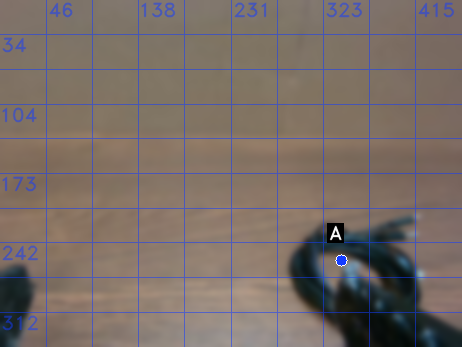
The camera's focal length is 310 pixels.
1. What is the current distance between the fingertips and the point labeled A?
~309 millimetres
